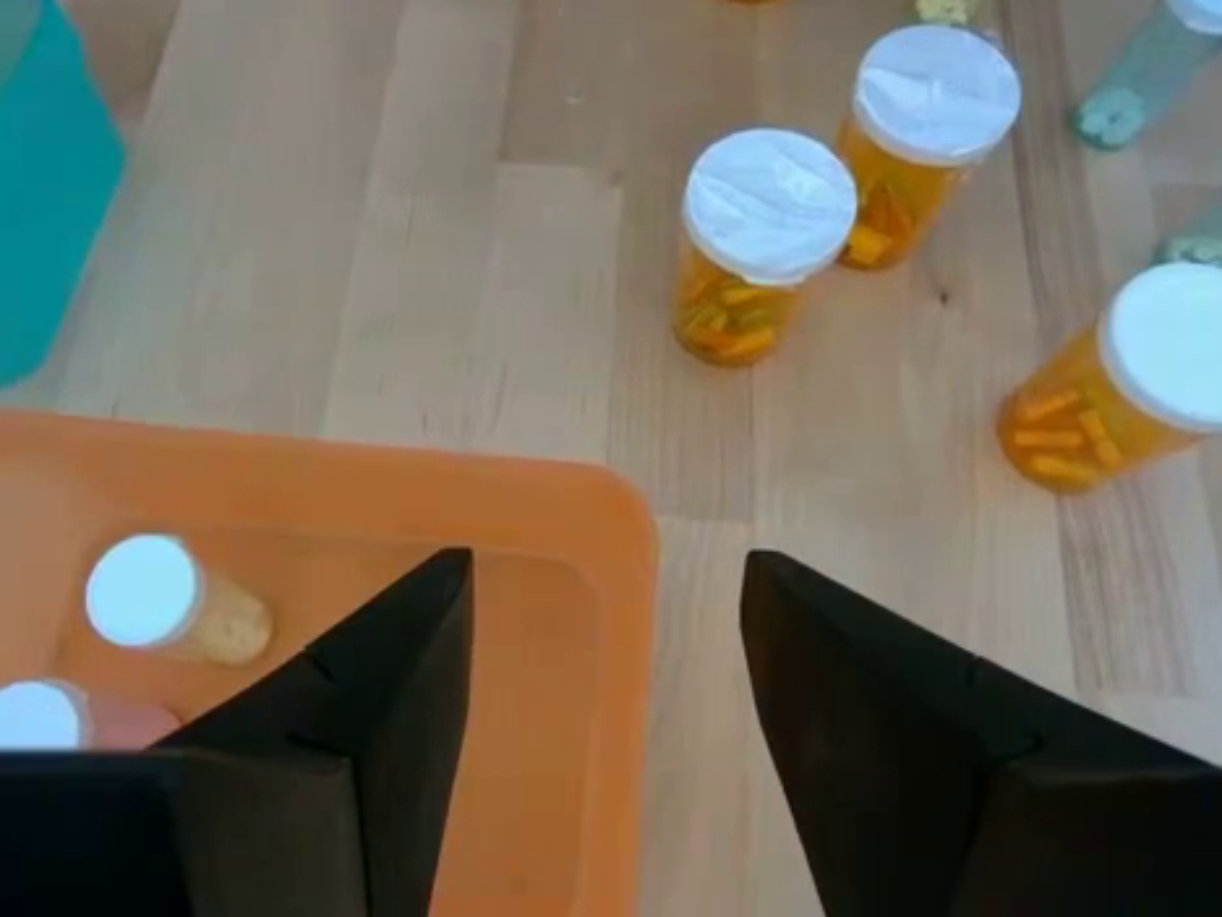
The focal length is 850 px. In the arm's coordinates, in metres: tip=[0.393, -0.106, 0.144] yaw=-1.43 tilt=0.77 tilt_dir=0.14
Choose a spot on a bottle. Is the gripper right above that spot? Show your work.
Bottle: pixel (1205, 14)
Going straight down, the gripper lands at: (568, 730)
Error right in the image ≈ 0.195 m
Error up in the image ≈ 0.199 m
Image right, in the arm's axes = (cos(yaw), sin(yaw)) = (cos(-1.43), sin(-1.43)) = (0.140, -0.990)
Image up, in the arm's axes = (-sin(yaw), cos(yaw)) = (0.990, 0.140)
Move = error right · image right + error up · image up = 0.195 · (0.140, -0.990) + 0.199 · (0.990, 0.140) = (0.224, -0.165) m
New position = tip + move = (0.393, -0.106) + (0.224, -0.165) = (0.617, -0.271) m
Length of the move = √(0.224² + (-0.165)²) = 0.278 m
Lined up (within 0.02 m)? 0.278 ≥ 0.02, so no
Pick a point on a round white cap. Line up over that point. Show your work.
Round white cap: pixel (768, 189)
Going straight down, the gripper lands at: (568, 730)
Error right in the image ≈ 0.054 m
Error up in the image ≈ 0.132 m
Image right, in the arm's axes = (cos(yaw), sin(yaw)) = (cos(-1.43), sin(-1.43)) = (0.140, -0.990)
Image up, in the arm's axes = (-sin(yaw), cos(yaw)) = (0.990, 0.140)
Move = error right · image right + error up · image up = 0.054 · (0.140, -0.990) + 0.132 · (0.990, 0.140) = (0.138, -0.035) m
New position = tip + move = (0.393, -0.106) + (0.138, -0.035) = (0.531, -0.141) m
Length of the move = √(0.138² + (-0.035)²) = 0.142 m
Already lined up (within 0.02 m)? 0.142 ≥ 0.02, so no
